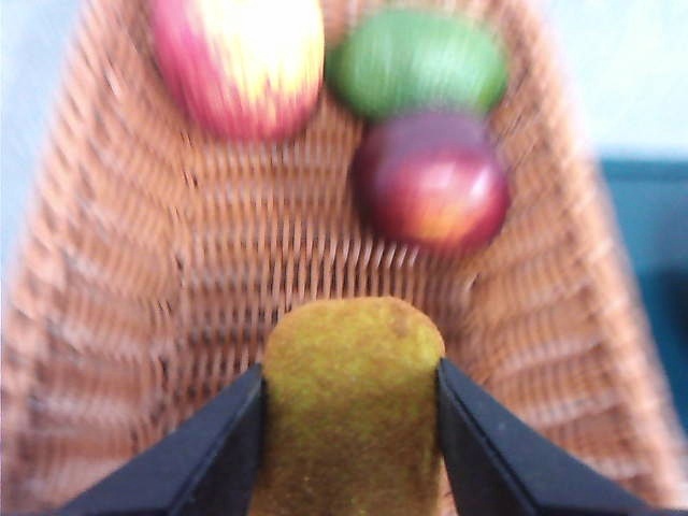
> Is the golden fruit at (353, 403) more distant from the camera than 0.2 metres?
no
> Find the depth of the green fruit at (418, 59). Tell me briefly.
Depth: 0.201 metres.
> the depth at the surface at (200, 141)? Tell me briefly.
About 0.228 metres.
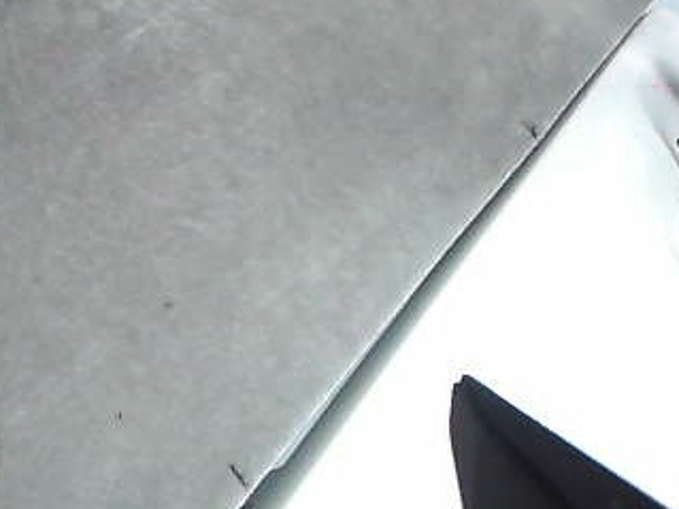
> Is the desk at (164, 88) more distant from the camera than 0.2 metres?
yes
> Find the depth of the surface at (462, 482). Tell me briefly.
Depth: 0.121 metres.
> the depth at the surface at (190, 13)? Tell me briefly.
About 0.360 metres.
